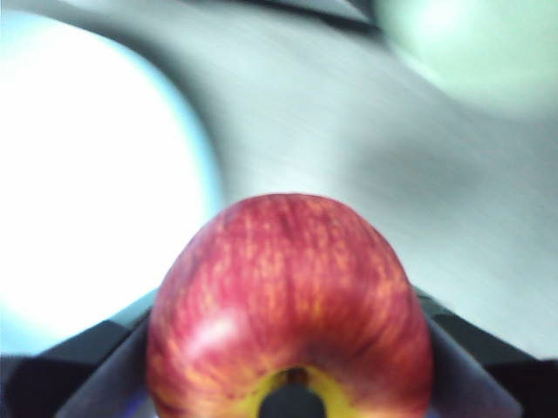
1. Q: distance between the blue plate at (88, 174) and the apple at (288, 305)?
21.1 cm.
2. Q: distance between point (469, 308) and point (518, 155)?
8.3 cm.
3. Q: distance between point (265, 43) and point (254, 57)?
1.0 cm.
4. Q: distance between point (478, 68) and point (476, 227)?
8.1 cm.
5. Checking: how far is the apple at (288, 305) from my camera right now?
7.4 cm.
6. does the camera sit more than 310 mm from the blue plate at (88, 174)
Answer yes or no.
No.
